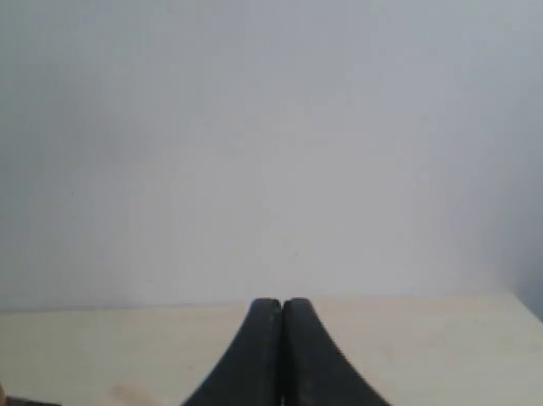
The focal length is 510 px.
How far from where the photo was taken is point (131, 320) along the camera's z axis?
2.326 ft

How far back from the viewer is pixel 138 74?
0.609m

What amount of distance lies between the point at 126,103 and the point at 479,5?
431 millimetres

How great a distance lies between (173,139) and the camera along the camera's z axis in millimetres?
643

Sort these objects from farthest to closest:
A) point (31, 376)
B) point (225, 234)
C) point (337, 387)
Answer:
1. point (225, 234)
2. point (31, 376)
3. point (337, 387)

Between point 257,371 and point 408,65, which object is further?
point 408,65

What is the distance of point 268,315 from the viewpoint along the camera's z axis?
105 millimetres

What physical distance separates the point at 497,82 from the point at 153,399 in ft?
1.742

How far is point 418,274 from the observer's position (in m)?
0.740

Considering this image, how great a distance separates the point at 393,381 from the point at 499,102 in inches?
14.35

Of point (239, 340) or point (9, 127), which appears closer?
point (239, 340)

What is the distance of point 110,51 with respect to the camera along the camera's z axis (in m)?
0.597

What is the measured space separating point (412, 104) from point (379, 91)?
4.6 centimetres

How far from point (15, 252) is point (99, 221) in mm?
124

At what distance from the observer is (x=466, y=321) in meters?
0.697

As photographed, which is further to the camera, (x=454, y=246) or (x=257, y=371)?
(x=454, y=246)

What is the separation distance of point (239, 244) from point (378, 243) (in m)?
0.193

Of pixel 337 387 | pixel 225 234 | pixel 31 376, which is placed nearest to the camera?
pixel 337 387

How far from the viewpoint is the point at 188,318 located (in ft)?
2.332

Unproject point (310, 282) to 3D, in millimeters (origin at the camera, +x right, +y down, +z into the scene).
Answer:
(56, 115, 739)

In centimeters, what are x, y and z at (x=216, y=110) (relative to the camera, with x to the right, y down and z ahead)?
(-6.7, -11.4, 63.0)

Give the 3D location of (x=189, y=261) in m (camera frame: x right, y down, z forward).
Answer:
(-0.113, 0.081, 0.716)

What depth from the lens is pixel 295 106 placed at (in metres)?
0.632
